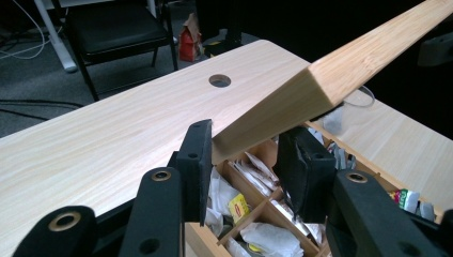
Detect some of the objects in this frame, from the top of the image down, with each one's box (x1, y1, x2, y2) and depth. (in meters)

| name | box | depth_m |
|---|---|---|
| red paper bag | [178, 13, 202, 62] | 1.568 |
| white packet | [308, 127, 324, 146] | 0.327 |
| wooden compartment box | [186, 134, 401, 257] | 0.218 |
| white packet | [246, 152, 279, 182] | 0.301 |
| white packet | [239, 161, 278, 191] | 0.305 |
| white packet | [232, 163, 271, 196] | 0.288 |
| white packet | [208, 167, 239, 216] | 0.257 |
| white packet | [271, 200, 310, 237] | 0.259 |
| white packet | [205, 208, 223, 237] | 0.234 |
| white packet | [240, 223, 303, 257] | 0.224 |
| white packet | [304, 223, 324, 246] | 0.245 |

